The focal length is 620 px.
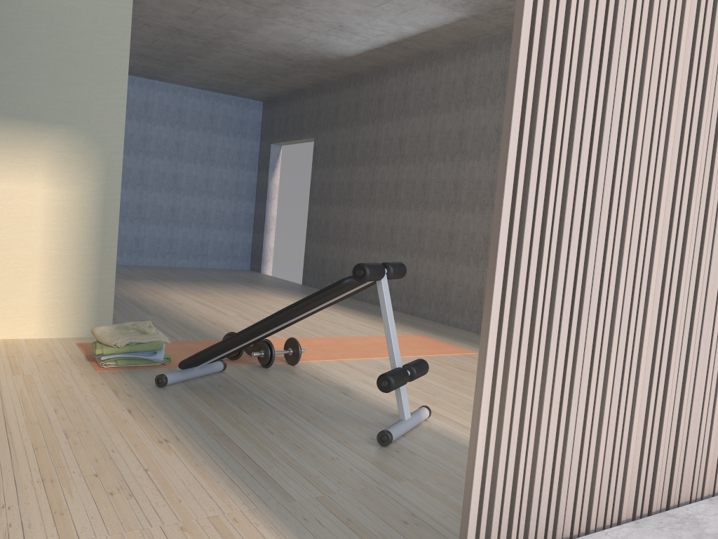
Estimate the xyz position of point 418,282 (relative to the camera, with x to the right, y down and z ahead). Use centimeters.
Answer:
(63, 14, 657)

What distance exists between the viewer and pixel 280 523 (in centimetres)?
186

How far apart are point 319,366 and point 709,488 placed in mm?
2524

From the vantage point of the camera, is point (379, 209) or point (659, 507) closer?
point (659, 507)

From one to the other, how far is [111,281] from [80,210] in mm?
505

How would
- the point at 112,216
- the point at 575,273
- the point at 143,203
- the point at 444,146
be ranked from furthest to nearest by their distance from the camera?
the point at 143,203 > the point at 444,146 > the point at 112,216 > the point at 575,273

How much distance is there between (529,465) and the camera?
1.31 meters

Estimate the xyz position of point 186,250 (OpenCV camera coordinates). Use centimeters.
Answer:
(-270, -29, 976)

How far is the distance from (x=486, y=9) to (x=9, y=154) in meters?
3.73

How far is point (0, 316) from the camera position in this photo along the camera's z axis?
386 centimetres

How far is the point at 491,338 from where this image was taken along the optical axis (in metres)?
1.21

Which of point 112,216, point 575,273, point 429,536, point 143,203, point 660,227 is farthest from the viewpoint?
point 143,203

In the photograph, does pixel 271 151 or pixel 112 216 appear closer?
pixel 112 216

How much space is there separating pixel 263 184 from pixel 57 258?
619 centimetres

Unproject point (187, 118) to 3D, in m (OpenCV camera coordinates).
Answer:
(-2.63, -2.32, 9.55)

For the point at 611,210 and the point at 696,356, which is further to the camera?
the point at 696,356

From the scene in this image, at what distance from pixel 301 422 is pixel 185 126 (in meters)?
7.71

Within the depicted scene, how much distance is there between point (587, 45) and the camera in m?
1.26

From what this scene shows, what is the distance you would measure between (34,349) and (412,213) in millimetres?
4056

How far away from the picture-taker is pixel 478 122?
590 centimetres

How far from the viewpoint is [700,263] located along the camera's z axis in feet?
5.20

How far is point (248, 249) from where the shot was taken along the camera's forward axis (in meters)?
10.3

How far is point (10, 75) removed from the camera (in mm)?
3748
